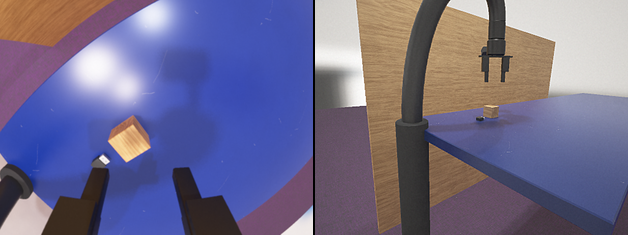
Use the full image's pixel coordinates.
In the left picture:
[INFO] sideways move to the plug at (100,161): Left 7 centimeters.
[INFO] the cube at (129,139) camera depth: 21 centimeters.
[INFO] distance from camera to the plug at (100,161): 25 centimeters.
